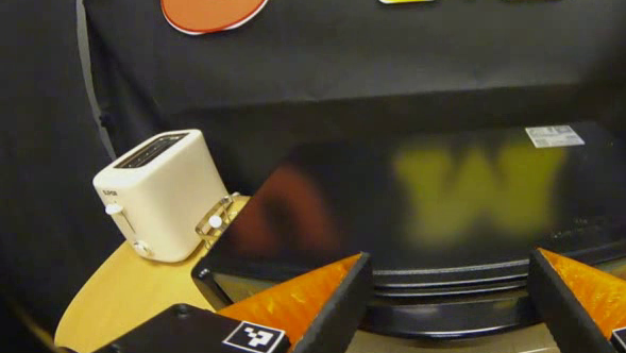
Guess how far the black electric oven seen at column 460, row 201 is from the lens. (in inches)
7.5
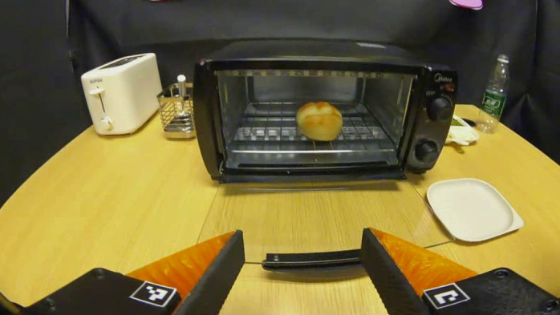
Guess how far the table seen at column 103, row 209 is from the lens. (in inches)
11.7
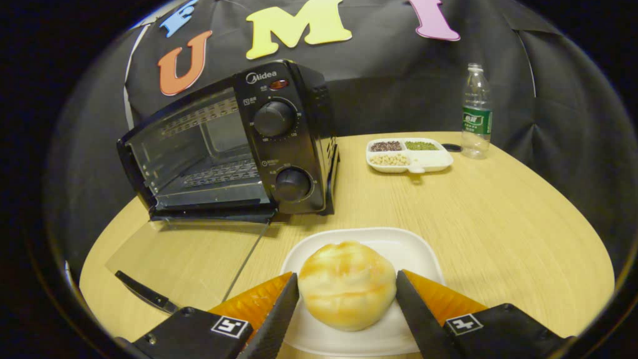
Guess how far the white plate seen at column 391, row 244 is from the lens. (in inches)
7.7
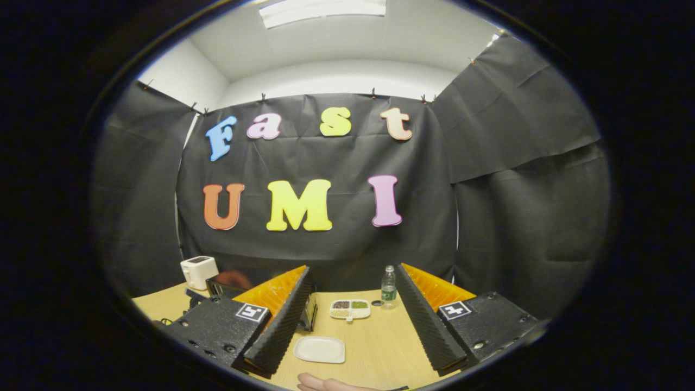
Guess how far the dish seen at column 350, row 309 is from the lens. (in inches)
23.4
